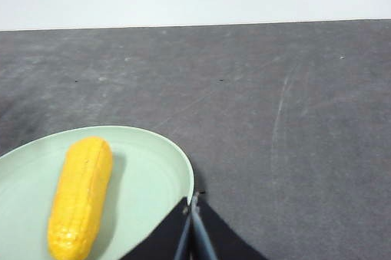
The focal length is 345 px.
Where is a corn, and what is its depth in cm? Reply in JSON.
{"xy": [80, 197], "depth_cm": 26.0}
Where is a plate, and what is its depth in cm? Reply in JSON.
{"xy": [156, 171], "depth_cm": 32.9}
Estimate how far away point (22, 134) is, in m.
0.415
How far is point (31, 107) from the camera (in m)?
0.472
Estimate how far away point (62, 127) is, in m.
0.424
